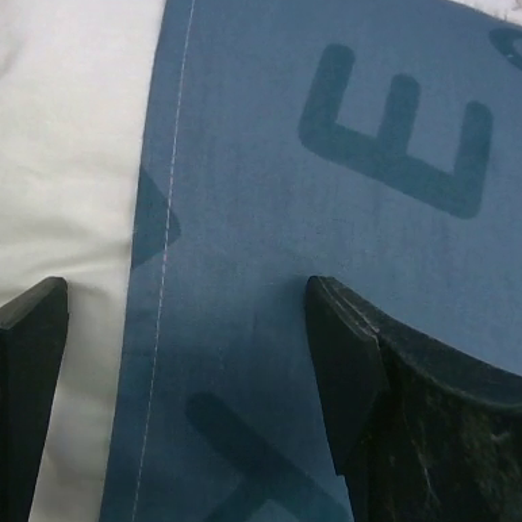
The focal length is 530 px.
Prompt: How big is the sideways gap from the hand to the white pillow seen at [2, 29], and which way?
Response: Left: 6.0 centimeters

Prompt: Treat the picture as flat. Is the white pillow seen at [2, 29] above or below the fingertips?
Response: Above

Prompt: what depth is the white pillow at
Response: 17.4 centimeters

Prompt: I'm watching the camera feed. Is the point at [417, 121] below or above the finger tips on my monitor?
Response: Above

